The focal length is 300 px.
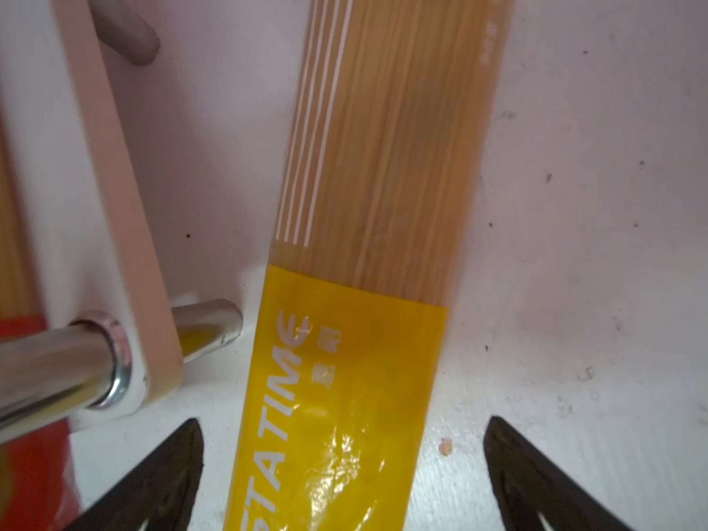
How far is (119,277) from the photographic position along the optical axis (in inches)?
3.63

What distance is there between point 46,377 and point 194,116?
13.6 cm

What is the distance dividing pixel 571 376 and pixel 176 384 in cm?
15.3

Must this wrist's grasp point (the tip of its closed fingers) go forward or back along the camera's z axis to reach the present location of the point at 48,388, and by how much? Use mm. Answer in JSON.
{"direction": "back", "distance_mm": 20}

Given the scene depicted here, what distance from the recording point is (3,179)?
9.8 centimetres

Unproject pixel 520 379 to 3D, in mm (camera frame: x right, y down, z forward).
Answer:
(69, 45, 129)

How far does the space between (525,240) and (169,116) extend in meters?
0.194

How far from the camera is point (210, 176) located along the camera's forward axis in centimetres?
15.9

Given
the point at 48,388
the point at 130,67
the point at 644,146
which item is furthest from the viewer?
the point at 130,67

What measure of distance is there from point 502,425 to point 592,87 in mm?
124

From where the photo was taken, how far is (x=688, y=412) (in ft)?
0.386

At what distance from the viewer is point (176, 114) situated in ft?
0.535

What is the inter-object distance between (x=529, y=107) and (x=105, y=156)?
163 mm

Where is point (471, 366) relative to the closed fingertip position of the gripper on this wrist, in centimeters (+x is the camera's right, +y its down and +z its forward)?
(5.7, -0.9, 3.9)

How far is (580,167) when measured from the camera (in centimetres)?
12.3

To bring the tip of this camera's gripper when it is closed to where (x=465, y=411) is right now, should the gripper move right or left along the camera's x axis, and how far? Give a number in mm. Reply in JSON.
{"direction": "right", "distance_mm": 55}

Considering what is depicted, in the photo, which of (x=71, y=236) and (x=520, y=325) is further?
(x=520, y=325)

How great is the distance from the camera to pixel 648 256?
119 mm

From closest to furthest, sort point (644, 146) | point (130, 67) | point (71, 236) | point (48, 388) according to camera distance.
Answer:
point (48, 388) → point (71, 236) → point (644, 146) → point (130, 67)

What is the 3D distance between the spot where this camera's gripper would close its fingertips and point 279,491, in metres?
0.051

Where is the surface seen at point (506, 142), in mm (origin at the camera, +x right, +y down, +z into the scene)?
(64, -48, 128)

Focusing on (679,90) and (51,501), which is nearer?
(51,501)

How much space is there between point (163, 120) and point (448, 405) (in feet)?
0.678

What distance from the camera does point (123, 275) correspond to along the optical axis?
93 millimetres

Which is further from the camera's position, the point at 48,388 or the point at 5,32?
the point at 5,32

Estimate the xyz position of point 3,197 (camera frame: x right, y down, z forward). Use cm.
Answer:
(-12.3, -2.2, 9.7)

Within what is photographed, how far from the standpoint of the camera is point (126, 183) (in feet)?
0.341
